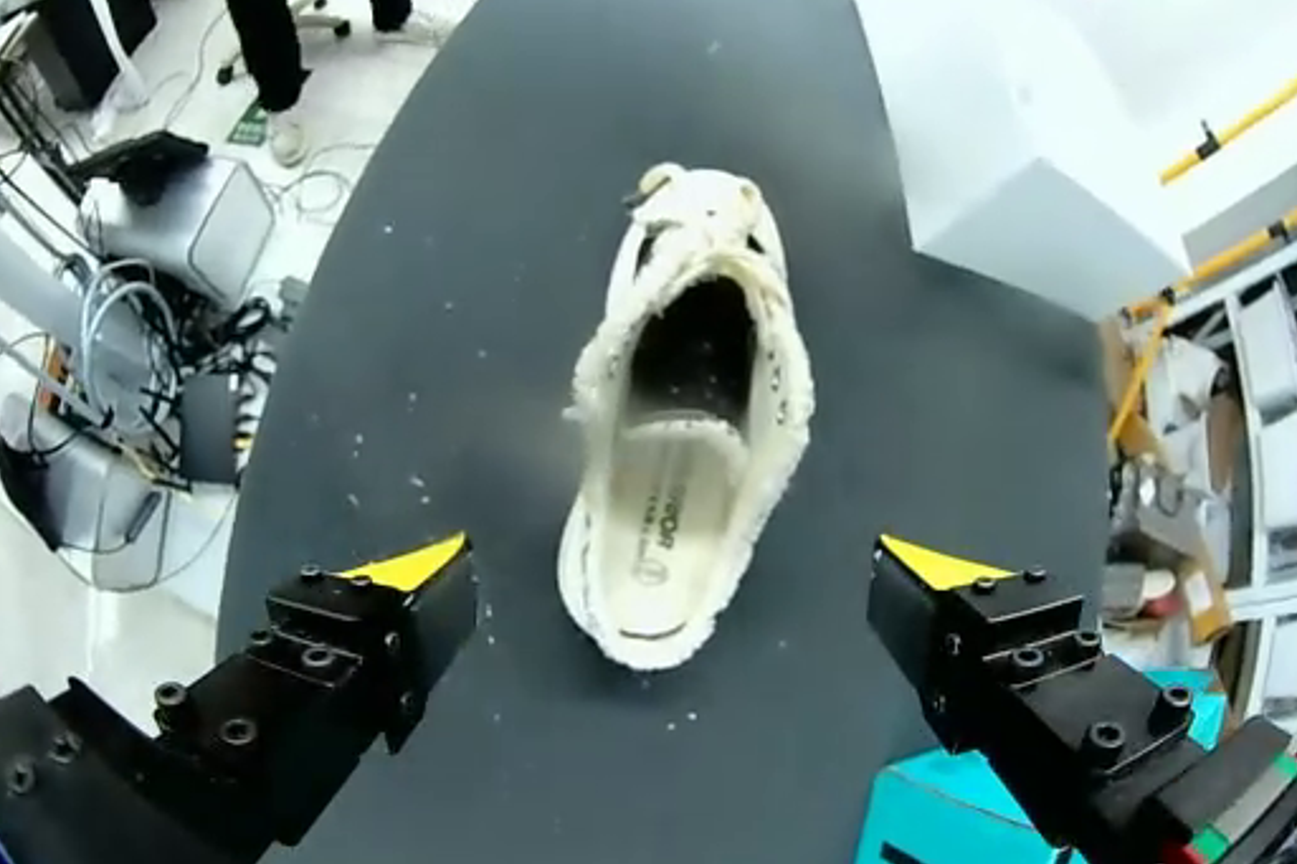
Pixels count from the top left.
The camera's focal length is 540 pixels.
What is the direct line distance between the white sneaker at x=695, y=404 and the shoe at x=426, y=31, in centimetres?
About 149.5 centimetres, straight-line.
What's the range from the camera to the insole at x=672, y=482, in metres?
Somewhere near 0.257 metres.
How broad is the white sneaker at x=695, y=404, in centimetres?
Best guess: 9.2 centimetres.
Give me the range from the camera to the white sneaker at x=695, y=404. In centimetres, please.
22.5 centimetres from the camera.
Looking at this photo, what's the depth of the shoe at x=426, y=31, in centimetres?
115.7 centimetres from the camera.
